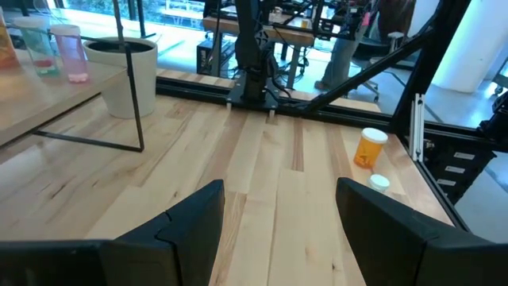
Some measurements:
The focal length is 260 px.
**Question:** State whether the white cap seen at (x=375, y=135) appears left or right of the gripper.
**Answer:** Right, that's it.

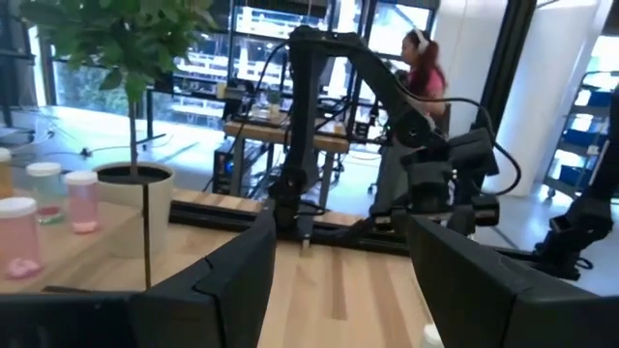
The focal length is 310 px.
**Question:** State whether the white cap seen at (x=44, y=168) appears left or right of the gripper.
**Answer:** Left, that's it.

